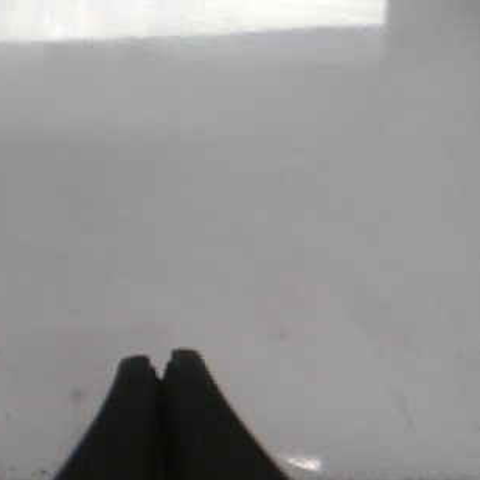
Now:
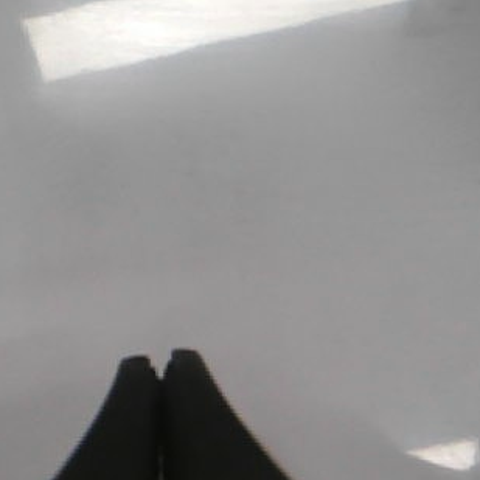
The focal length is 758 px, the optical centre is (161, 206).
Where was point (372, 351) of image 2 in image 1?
[265, 145]
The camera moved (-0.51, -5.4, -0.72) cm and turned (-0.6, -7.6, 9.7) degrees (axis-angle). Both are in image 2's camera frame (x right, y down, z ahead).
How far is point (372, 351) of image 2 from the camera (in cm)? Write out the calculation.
In image 1: (265, 145)
Lens distortion: small
Without the rotation = (265, 145) rotated by (0.6, 7.6, -9.7) degrees = (357, 110)
Shift in y = 110 - 351 = -241 px
Pixels from centre = 110 - 206 = -96 px
Depth = (focal length · move down - pixels from centre · move ahead) / shift = (758 · (-5.4) - (-96) · (-0.72)) / (-241) = (-4093.2 - 69.12) / (-241) = -4162.32 / (-241) = 17.3 cm
